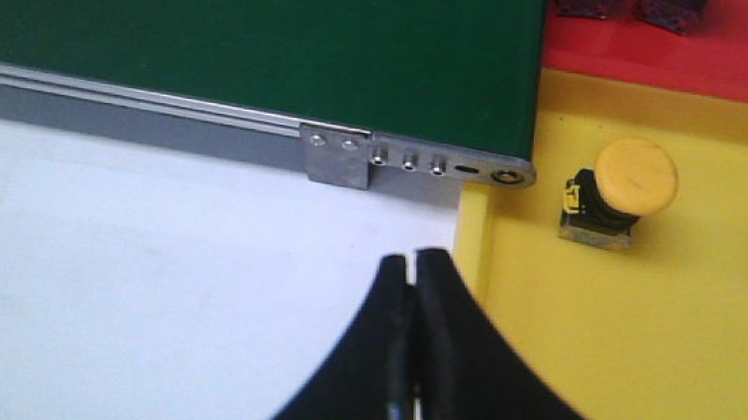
Work out how much the end effector should move sideways and vertically to point at the yellow tray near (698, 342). (in centimeters) Roughly is fine. Answer: Right: 14 cm, down: 15 cm.
How far forward along the gripper's axis does the yellow tray sit relative to the gripper's fingertips, in centimeters? Roughly is fine. Answer: 19 cm.
